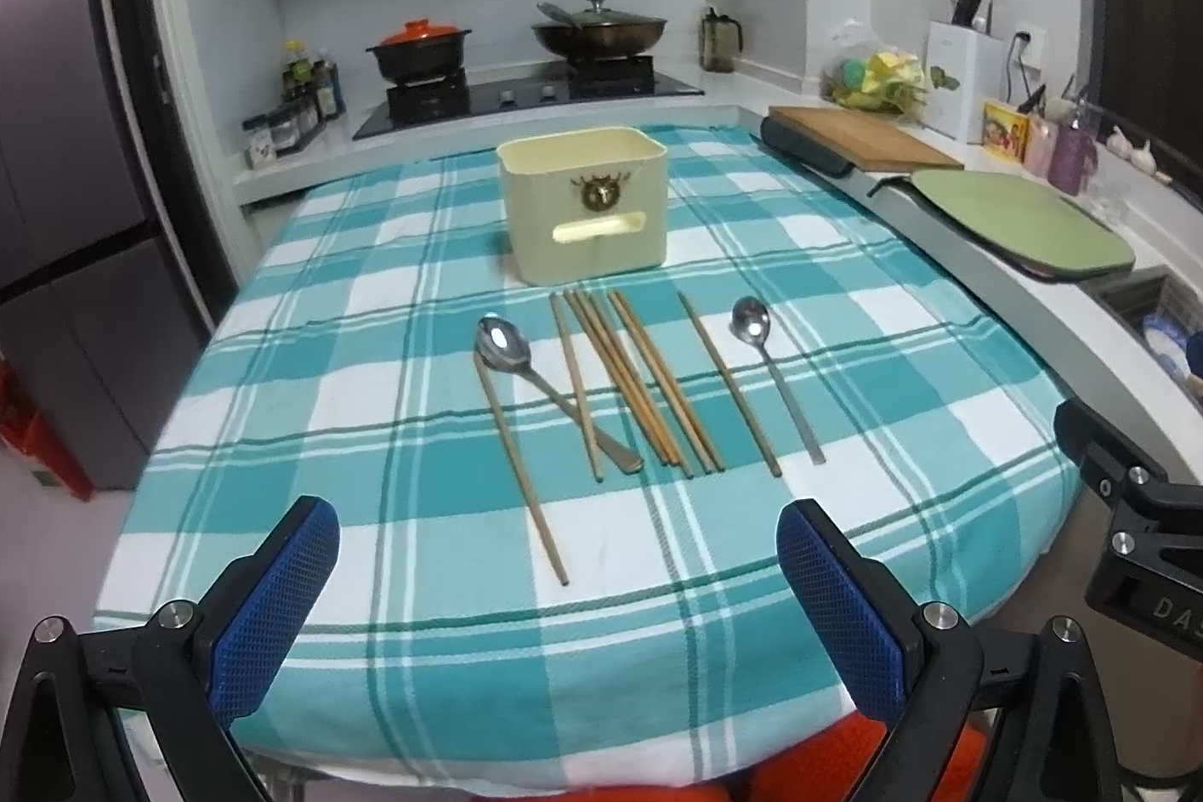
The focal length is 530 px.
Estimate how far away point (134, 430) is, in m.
1.115
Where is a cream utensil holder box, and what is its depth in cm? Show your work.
Location: (584, 198)
Endpoints: (505, 217), (666, 194)
Span in the image = √((666 − 505)² + (217 − 194)²) = 163 px
Real span ≈ 16.3 cm
Depth = focal length × real span ÷ span in the image = 530 × 16.3 ÷ 163 = 53.0 cm
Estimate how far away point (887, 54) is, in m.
0.753
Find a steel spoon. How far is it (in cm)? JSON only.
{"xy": [750, 321], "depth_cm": 43.5}
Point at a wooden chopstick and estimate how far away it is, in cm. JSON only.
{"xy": [513, 452], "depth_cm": 36.2}
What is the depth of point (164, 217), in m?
0.808
